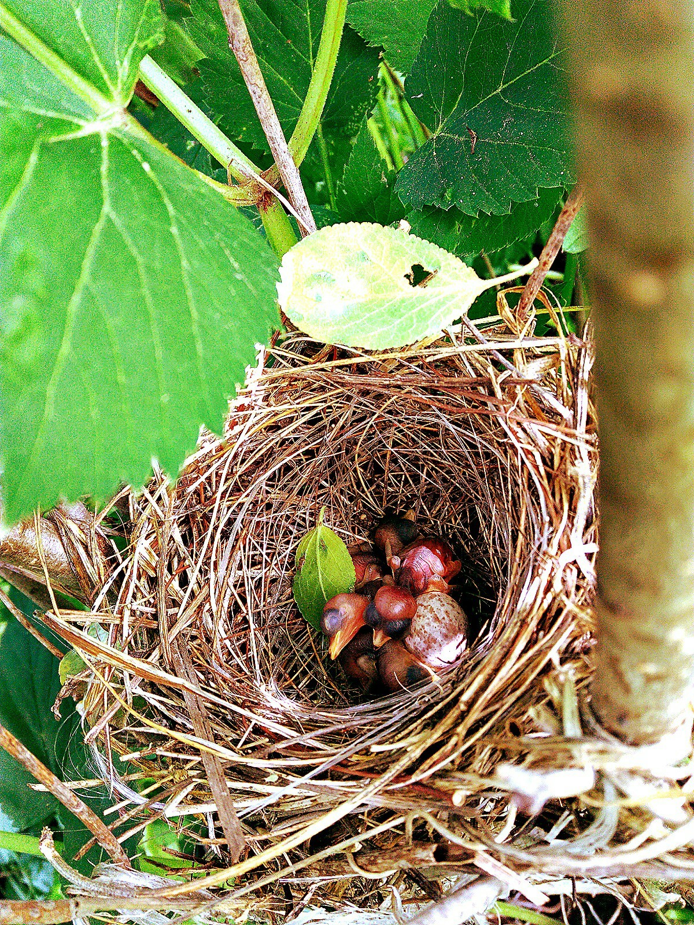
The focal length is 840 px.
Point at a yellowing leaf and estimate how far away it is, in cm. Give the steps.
Pixel: (374, 287)
Opposite edges: (277, 283), (531, 268)
Size in pixels = √((531 − 277)² + (283 − 268)²) = 254 px
Actual size ≈ 4.5 cm
Depth = focal length × actual size ÷ size in pixels = 840 × 4.5 ÷ 254 = 14.9 cm
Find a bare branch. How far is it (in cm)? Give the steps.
Pixel: (550, 252)
Opposite edges: (518, 317), (579, 188)
Size in pixels = √((579 − 518)² + (317 − 188)²) = 143 px
Actual size ≈ 2.4 cm
Depth = focal length × actual size ÷ size in pixels = 840 × 2.4 ÷ 143 = 14.1 cm
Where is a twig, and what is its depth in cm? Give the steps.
Pixel: (208, 757)
Opposite edges: (175, 640), (238, 858)
Size in pixels = √((238 − 175)² + (858 − 640)²) = 227 px
Actual size ≈ 4.2 cm
Depth = focal length × actual size ÷ size in pixels = 840 × 4.2 ÷ 227 = 15.5 cm
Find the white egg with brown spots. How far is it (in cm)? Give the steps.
Pixel: (438, 630)
Opposite edges: (438, 591), (438, 670)
Size in pixels = 670 − 591 = 79 px
Actual size ≈ 1.7 cm
Depth = focal length × actual size ÷ size in pixels = 840 × 1.7 ÷ 79 = 18.1 cm
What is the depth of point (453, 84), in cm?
18.4
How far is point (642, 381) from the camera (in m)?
0.08
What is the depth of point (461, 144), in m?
0.18
